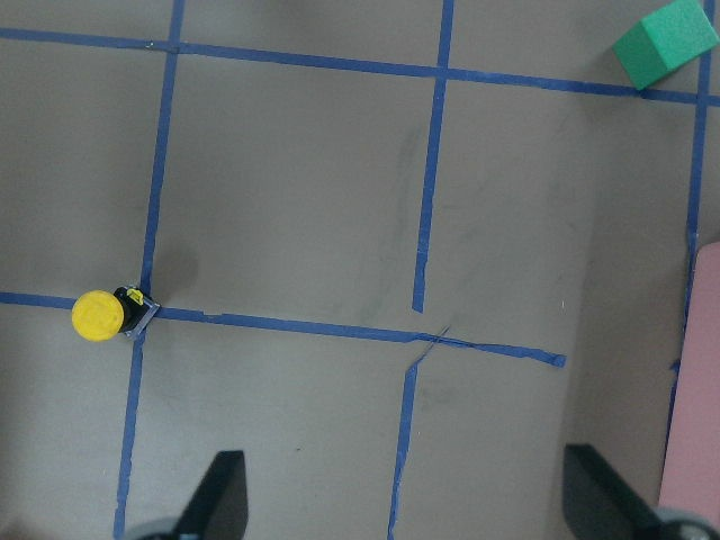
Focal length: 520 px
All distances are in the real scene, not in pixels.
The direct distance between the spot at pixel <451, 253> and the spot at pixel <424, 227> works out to 33 millimetres.
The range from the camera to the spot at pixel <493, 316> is 463 millimetres.
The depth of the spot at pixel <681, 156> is 463 millimetres.
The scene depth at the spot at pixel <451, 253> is 464 millimetres.
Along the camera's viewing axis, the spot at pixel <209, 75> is 466 millimetres out.
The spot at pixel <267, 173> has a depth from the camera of 465 millimetres.
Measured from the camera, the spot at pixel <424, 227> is 464 millimetres away.
